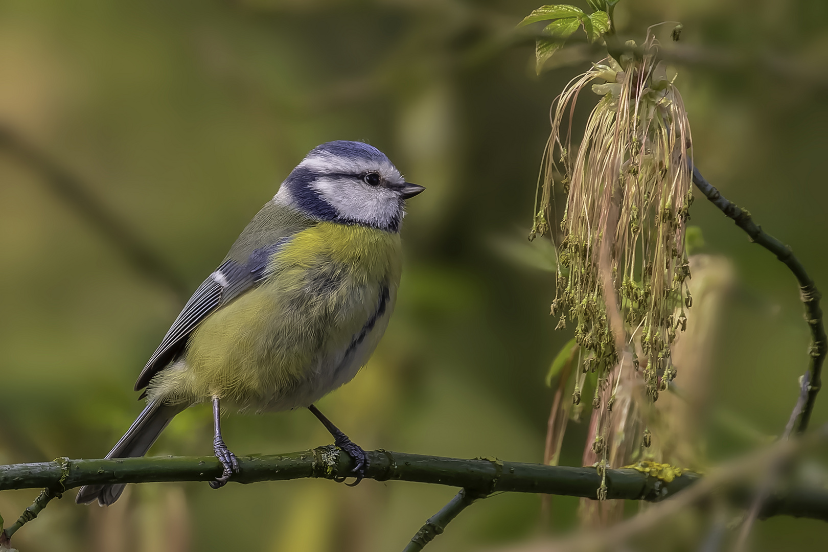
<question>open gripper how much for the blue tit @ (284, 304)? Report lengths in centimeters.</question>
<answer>~4 cm</answer>
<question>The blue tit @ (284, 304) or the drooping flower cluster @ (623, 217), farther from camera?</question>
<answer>The blue tit</answer>
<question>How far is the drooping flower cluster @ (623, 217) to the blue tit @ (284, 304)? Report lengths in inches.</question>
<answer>~4 in</answer>
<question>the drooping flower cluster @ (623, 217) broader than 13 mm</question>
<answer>Yes</answer>
